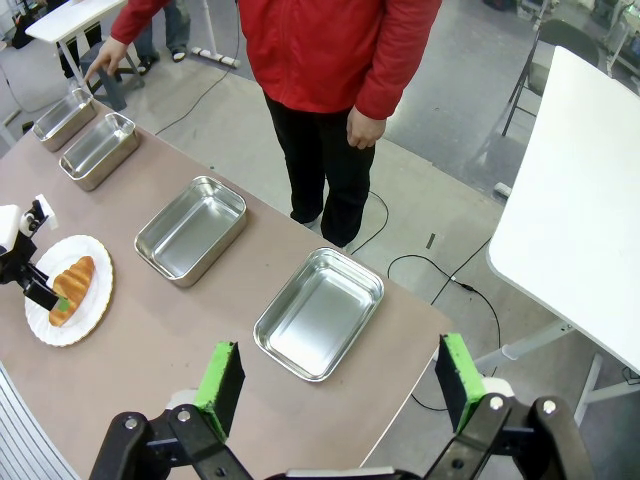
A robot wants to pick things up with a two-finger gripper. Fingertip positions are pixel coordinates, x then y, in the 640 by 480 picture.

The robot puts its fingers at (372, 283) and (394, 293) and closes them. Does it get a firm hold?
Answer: No

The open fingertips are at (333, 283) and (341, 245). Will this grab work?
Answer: Yes

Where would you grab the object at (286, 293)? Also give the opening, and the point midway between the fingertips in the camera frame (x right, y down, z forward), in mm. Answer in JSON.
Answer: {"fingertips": [[289, 268], [306, 303]], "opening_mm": 65, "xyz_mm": [-36, 60, 560]}

